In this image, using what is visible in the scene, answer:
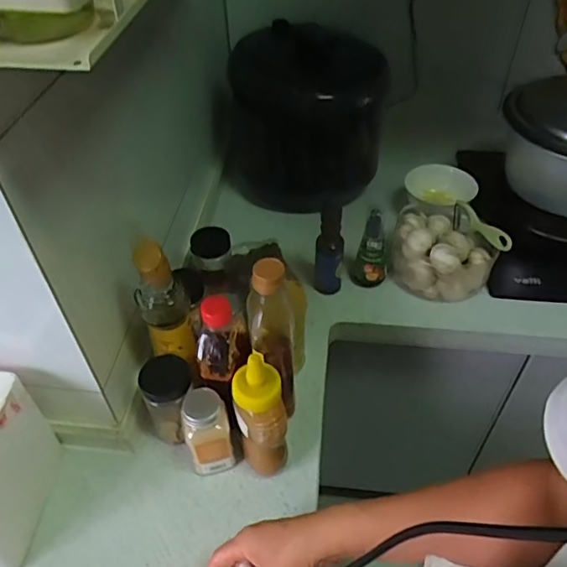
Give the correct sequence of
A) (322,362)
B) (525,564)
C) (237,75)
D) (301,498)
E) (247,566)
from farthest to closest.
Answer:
1. (237,75)
2. (322,362)
3. (301,498)
4. (247,566)
5. (525,564)

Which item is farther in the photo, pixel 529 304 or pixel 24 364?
pixel 529 304

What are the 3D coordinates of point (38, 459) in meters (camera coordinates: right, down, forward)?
(-0.294, 0.210, 0.612)

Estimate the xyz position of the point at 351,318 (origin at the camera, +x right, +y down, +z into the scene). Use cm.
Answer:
(10.5, 5.4, 78.6)

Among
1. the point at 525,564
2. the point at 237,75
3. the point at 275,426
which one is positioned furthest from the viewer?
the point at 237,75

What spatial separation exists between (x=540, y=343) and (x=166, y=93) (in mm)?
746

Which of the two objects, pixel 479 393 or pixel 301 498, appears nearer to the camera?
pixel 301 498

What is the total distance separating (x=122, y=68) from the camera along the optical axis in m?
0.873

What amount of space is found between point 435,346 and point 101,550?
535 mm

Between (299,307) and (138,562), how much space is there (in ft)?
1.118

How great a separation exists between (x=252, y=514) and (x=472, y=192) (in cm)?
65.0

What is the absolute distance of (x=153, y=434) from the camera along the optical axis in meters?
0.647

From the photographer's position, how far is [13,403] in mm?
517

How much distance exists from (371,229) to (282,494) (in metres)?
0.398

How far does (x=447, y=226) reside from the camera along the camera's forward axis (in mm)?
838

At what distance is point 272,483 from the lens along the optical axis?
1.985ft

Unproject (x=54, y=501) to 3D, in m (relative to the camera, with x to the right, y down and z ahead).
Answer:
(-0.268, 0.254, 0.597)

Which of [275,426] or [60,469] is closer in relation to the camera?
[275,426]

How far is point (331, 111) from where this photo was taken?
33.10 inches

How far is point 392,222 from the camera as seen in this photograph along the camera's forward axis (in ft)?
2.955

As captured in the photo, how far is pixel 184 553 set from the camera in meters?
0.554

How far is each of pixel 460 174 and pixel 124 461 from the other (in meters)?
0.719

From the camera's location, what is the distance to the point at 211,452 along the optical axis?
568mm
